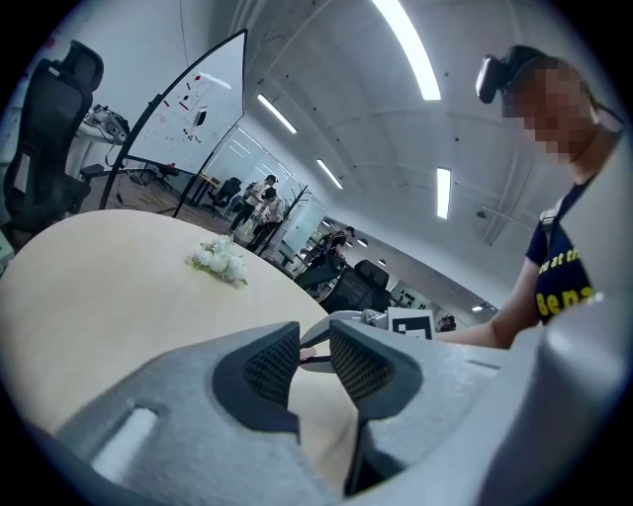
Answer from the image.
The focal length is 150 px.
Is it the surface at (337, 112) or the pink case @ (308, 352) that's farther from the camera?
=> The surface at (337, 112)
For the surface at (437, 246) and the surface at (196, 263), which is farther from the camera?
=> The surface at (437, 246)
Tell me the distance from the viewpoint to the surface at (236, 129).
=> About 3.11m
